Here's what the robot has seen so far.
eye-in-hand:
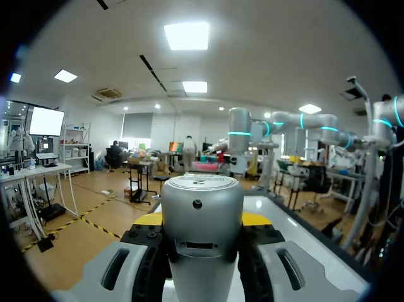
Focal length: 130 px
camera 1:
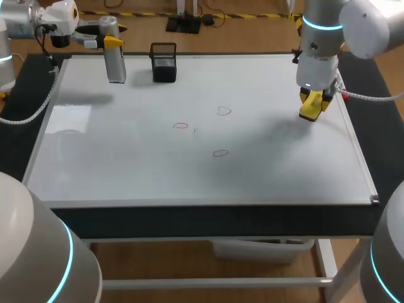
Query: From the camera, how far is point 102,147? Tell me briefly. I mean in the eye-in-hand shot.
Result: Point 102,147 is at a depth of 4.13 m.
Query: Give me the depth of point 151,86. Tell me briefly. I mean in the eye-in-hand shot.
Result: From the lens, point 151,86 is about 3.01 m away.
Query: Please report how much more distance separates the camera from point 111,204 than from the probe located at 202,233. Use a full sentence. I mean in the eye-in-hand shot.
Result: The distance from the camera to point 111,204 minus the distance to the probe located at 202,233 comes out to 1.74 m.
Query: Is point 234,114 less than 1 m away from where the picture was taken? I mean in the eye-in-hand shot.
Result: yes
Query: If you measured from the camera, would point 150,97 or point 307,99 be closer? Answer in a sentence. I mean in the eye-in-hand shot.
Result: When point 150,97 and point 307,99 are compared by distance to the camera, the closer is point 307,99.
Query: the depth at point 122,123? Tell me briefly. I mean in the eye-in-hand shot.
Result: Point 122,123 lies at roughly 5.01 m from the camera.
